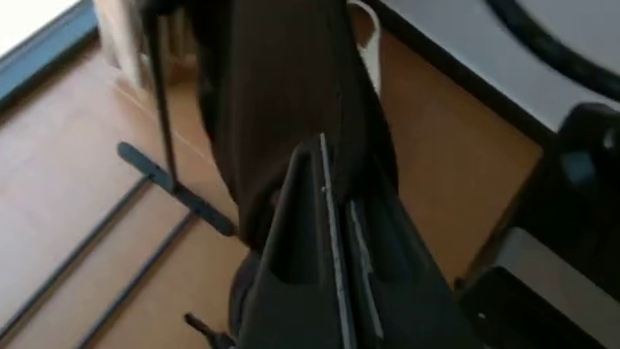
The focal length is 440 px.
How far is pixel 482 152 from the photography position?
1.56m

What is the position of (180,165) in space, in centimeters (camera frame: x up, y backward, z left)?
(2.6, -128.8, 38.3)

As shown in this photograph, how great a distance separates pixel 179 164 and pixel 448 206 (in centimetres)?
87.0

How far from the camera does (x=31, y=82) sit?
120.3 cm

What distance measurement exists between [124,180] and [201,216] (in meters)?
0.24

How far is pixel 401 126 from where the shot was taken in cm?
150.9

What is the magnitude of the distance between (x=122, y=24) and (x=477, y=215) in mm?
1207

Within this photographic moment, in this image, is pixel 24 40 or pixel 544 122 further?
pixel 544 122

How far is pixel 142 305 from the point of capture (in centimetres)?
114.9

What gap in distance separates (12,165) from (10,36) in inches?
14.04

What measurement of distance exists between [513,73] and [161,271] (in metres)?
1.27

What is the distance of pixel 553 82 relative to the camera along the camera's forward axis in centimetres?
141.8

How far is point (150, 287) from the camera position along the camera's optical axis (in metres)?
1.17

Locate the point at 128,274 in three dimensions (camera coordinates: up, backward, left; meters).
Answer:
(-0.266, -1.162, 0.486)

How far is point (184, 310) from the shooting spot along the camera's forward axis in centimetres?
117.1

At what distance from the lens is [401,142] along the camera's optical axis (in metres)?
1.49

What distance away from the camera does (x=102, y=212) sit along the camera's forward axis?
1.19 metres

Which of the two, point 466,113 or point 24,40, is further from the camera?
point 466,113

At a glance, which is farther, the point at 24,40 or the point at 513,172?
the point at 513,172

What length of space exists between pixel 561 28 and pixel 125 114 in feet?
4.26

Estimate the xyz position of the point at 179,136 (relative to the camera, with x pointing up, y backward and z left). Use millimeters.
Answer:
(116, -1318, 396)
